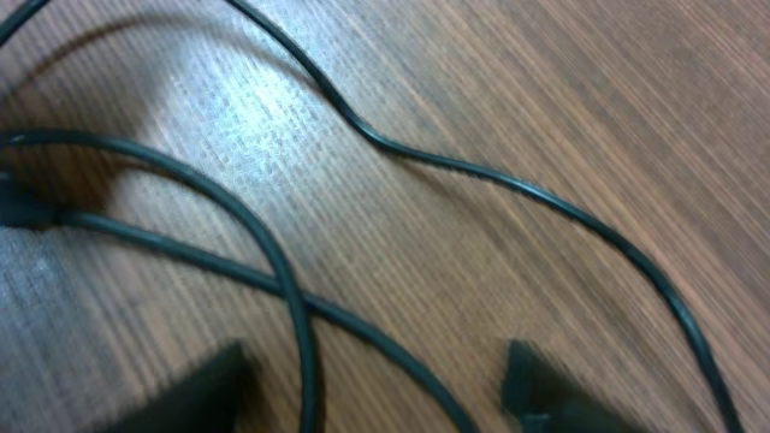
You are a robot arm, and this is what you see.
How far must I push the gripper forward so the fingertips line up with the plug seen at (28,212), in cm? Approx. 2.2 centimetres
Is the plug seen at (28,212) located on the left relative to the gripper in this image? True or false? True
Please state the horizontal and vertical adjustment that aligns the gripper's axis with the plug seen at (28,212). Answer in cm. Left: 9.4 centimetres / up: 2.9 centimetres
